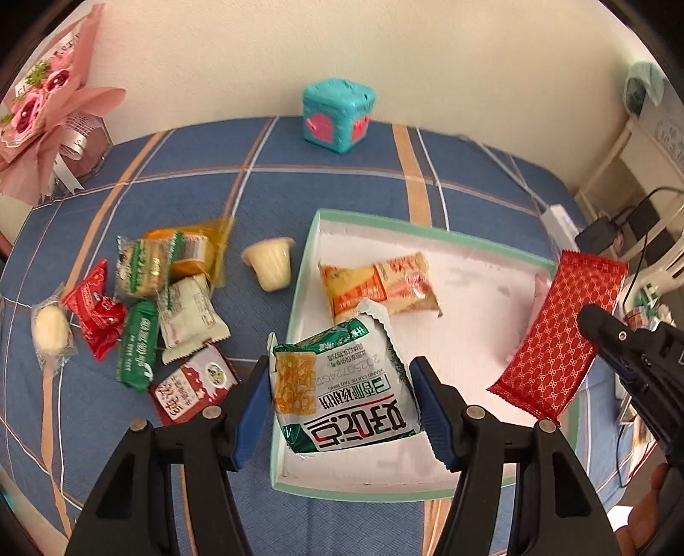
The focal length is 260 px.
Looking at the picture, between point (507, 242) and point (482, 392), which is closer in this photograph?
point (482, 392)

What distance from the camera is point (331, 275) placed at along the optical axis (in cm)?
20.0

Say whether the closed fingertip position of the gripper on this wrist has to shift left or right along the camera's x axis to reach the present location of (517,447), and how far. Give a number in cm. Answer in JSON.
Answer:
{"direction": "right", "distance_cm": 5.5}

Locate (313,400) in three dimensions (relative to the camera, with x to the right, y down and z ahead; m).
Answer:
(-0.011, 0.043, 0.098)

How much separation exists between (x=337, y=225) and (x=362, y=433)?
190 mm

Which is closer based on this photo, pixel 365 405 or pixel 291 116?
pixel 365 405

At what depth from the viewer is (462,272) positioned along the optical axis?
249 mm

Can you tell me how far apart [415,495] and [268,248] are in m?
0.222

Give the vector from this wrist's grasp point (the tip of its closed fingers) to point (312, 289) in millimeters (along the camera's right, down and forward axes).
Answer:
(-24, -38, 94)

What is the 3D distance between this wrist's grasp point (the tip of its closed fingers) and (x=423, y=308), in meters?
0.094

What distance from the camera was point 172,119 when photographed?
32.2 centimetres

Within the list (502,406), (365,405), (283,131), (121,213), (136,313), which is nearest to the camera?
(365,405)

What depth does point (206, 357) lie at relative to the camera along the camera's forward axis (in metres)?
0.174

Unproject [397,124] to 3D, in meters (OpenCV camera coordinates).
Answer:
(0.096, -0.286, 0.370)

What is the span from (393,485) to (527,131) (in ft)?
1.911

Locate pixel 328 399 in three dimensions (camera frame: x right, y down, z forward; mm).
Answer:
(-5, 42, 97)

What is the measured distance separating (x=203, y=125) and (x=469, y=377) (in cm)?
52.3

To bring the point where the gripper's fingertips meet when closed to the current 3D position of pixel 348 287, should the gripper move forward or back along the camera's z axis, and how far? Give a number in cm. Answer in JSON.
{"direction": "forward", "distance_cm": 5.9}

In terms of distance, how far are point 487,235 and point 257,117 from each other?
1.293ft

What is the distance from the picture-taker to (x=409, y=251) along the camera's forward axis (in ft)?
0.826

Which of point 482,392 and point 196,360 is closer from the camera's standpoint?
point 196,360

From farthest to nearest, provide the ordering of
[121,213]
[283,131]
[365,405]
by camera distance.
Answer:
[283,131] > [121,213] > [365,405]

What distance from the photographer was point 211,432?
0.063m

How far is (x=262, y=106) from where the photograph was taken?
33.7cm

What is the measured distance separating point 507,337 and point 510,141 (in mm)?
397

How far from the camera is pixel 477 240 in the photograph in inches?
9.40

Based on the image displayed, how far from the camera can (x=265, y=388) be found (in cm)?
9.5
